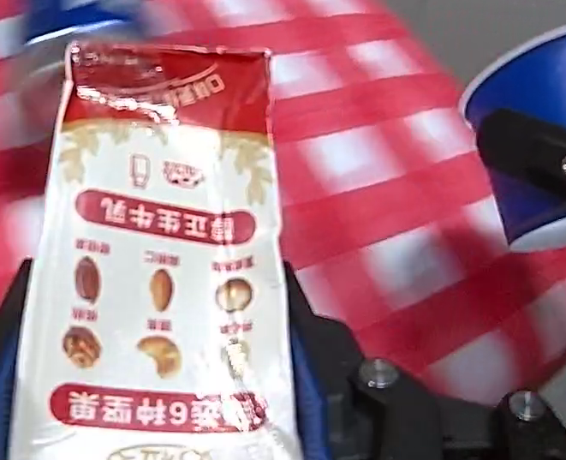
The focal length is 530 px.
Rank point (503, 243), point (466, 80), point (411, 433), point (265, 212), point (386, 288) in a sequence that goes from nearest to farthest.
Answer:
1. point (411, 433)
2. point (265, 212)
3. point (386, 288)
4. point (503, 243)
5. point (466, 80)

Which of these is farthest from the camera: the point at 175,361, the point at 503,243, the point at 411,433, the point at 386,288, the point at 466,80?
the point at 466,80

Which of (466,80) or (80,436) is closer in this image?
(80,436)

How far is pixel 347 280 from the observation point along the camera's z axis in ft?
0.674

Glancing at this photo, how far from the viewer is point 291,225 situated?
0.691 ft

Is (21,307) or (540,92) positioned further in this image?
(540,92)

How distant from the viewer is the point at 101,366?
9.0 centimetres

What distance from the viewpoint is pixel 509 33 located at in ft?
4.104

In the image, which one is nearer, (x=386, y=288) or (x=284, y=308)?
(x=284, y=308)

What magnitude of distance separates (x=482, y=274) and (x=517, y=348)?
3.8cm

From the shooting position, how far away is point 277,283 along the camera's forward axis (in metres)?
0.109

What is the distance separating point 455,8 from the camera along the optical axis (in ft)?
4.497

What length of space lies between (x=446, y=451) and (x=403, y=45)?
0.273 metres

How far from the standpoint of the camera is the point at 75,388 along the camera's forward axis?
0.282 feet

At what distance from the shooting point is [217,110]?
12.4cm

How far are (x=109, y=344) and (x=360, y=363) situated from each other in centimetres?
4.6

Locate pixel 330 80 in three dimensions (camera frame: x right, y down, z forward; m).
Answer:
(0.027, -0.076, 0.265)

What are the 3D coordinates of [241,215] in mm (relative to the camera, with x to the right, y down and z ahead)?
(-9, -3, 116)

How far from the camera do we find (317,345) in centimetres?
9.6

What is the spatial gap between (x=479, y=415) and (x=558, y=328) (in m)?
0.173

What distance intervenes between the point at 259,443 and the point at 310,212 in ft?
0.442

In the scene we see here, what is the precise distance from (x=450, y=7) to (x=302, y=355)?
152.8 cm

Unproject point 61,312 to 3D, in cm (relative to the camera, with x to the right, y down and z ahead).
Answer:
(-4.1, 1.7, 9.1)
